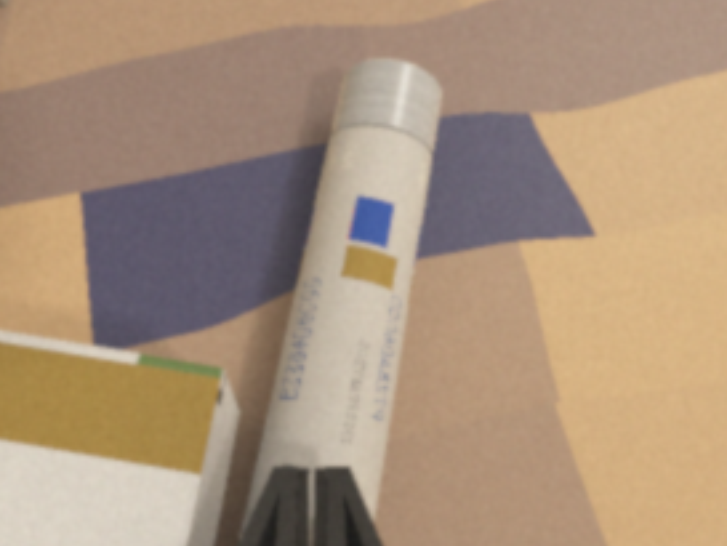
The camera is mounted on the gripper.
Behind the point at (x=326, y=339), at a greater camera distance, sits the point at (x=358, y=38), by 39 mm.
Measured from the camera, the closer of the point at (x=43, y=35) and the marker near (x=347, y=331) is the marker near (x=347, y=331).
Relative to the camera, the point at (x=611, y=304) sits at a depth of 154 mm.
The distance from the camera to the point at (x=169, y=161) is 156 mm.
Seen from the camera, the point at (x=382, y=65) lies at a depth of 145 mm.
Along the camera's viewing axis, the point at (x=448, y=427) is 145 mm out.
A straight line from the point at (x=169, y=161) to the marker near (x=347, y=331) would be 53 mm long.
